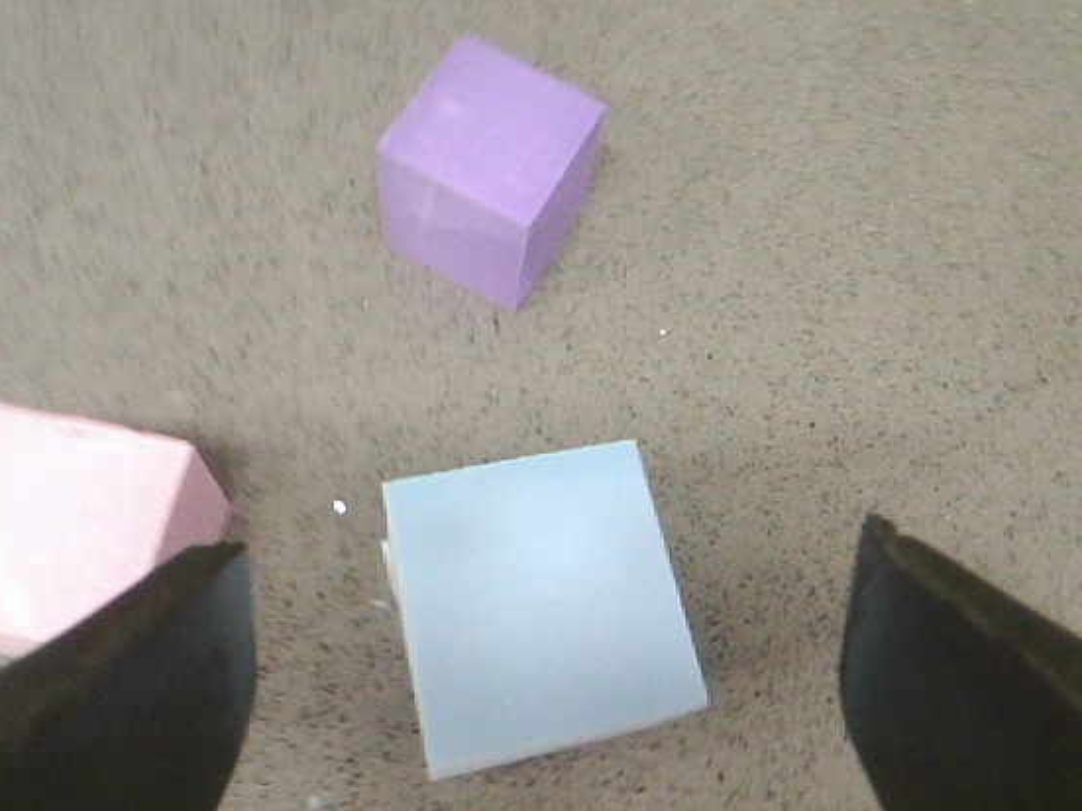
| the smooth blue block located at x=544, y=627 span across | 2 in. |
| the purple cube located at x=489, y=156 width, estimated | 3 in. |
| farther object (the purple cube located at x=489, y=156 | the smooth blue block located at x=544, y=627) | The purple cube. |
